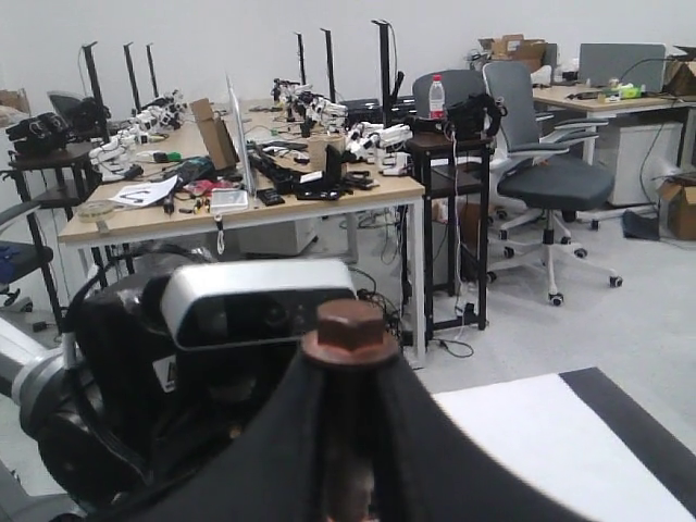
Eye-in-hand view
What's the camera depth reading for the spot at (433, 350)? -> 216 centimeters
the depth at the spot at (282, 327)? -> 21 centimeters
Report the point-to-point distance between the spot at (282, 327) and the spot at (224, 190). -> 177 centimeters
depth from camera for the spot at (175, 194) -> 196 centimeters
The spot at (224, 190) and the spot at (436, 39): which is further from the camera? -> The spot at (436, 39)
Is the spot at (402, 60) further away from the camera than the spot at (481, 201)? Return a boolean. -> True
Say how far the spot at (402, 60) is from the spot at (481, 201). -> 250 centimeters
